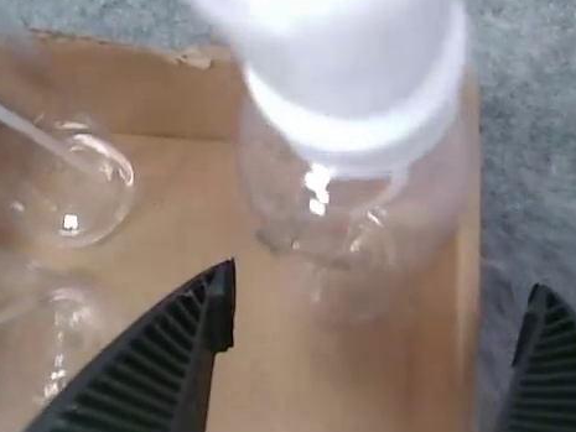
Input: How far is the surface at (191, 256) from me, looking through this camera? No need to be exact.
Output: Its depth is about 20 cm.
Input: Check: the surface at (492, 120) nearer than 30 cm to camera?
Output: Yes.
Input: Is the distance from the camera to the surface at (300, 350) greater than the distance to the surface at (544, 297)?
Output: Yes.
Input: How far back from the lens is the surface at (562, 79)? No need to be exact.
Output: Roughly 21 cm.
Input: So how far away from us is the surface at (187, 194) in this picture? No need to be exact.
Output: Its depth is about 21 cm.
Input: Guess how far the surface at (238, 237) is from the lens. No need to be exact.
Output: Estimated at 20 cm.
